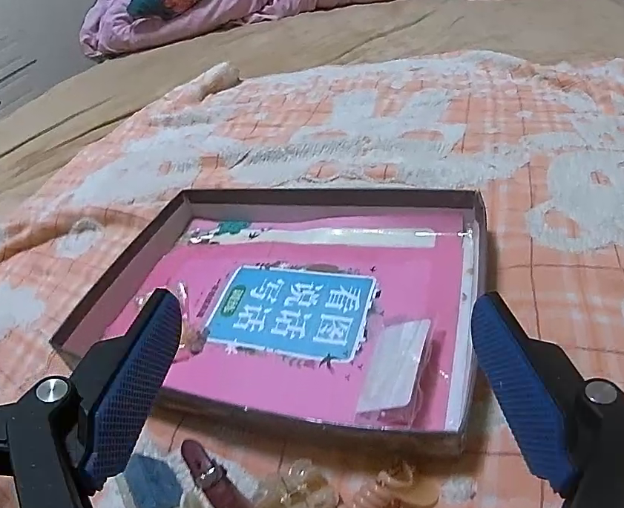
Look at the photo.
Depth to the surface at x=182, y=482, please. Around 263mm.
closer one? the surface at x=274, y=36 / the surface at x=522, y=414 The surface at x=522, y=414.
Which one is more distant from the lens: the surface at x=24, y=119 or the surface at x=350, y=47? The surface at x=24, y=119.
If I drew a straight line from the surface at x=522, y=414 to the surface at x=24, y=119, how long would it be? Around 1447mm.
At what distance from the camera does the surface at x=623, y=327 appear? Around 260mm.
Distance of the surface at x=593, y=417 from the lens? Around 70mm.
